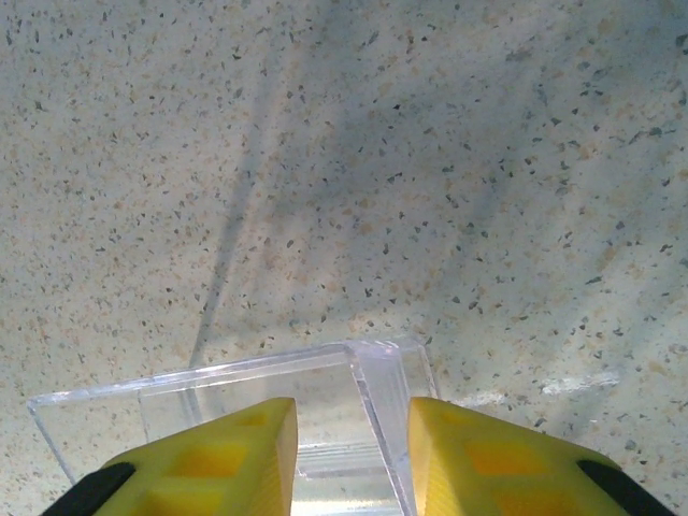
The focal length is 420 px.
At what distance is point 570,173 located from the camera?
0.129 meters

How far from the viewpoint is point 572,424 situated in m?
0.139

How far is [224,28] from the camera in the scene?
15.4 centimetres

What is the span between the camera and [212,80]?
0.158m

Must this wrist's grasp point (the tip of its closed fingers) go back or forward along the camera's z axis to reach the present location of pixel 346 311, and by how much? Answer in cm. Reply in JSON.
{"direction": "forward", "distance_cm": 6.3}

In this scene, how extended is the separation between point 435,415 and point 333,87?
0.114 m

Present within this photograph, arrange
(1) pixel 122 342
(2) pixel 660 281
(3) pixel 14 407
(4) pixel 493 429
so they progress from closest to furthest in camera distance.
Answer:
(4) pixel 493 429 → (2) pixel 660 281 → (1) pixel 122 342 → (3) pixel 14 407

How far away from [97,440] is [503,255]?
205 mm

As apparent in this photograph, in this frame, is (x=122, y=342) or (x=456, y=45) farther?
(x=122, y=342)

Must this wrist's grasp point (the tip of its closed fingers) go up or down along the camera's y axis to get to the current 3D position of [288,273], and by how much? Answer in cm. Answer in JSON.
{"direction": "up", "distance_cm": 3.0}

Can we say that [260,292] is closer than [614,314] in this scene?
No

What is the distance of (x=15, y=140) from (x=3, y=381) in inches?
4.83

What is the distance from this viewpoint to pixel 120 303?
0.610ft

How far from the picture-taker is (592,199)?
0.128m

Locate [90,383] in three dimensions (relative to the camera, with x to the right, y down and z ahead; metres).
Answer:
(-0.121, 0.057, 0.198)

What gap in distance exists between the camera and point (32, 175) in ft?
0.622

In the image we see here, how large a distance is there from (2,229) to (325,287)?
0.165 metres

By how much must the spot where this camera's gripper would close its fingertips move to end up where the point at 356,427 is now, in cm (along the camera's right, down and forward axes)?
(0.3, 3.0, 7.1)

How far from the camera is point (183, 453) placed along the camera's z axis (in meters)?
0.068

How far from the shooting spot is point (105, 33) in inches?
6.62

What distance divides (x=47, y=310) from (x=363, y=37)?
0.188 m

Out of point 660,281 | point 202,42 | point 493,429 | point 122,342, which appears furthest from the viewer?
point 122,342

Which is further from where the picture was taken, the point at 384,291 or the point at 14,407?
the point at 14,407

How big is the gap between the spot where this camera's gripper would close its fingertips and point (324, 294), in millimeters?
69

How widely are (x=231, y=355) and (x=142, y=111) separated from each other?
0.346 feet

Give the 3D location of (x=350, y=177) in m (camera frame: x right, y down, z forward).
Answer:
(0.002, -0.030, 0.149)

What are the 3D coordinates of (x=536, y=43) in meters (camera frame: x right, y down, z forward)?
(0.058, -0.066, 0.126)
